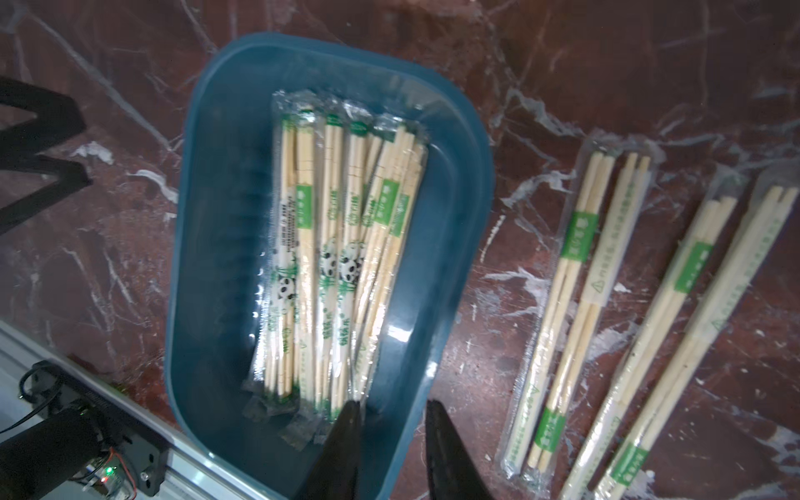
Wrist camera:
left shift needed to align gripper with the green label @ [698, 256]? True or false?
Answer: False.
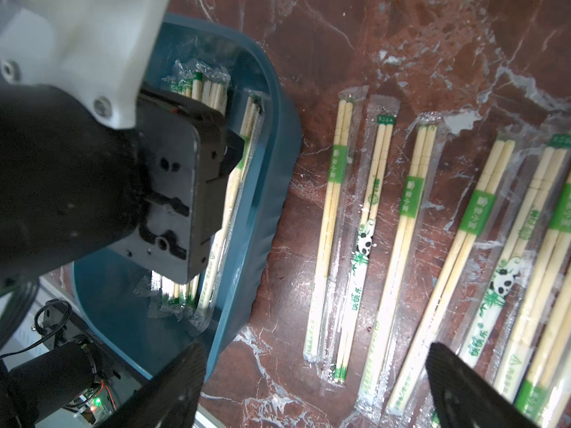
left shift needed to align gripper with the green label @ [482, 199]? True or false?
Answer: False.
